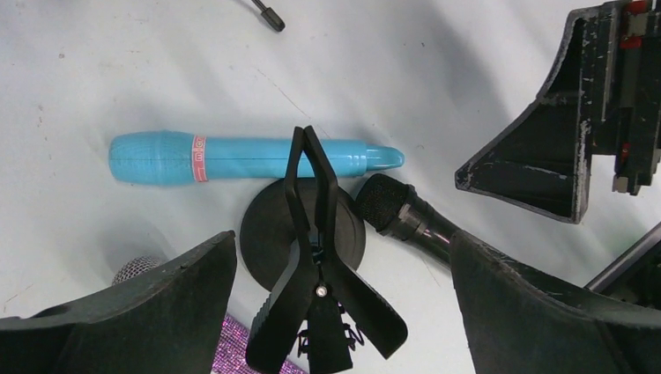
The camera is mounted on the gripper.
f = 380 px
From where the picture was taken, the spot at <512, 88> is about 0.365 meters away.
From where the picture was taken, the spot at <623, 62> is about 0.176 meters away.
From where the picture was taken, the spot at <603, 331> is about 0.058 meters away.
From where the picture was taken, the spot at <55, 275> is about 0.322 meters away.
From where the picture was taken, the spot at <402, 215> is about 0.303 meters away.
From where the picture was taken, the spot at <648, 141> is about 0.177 meters away.
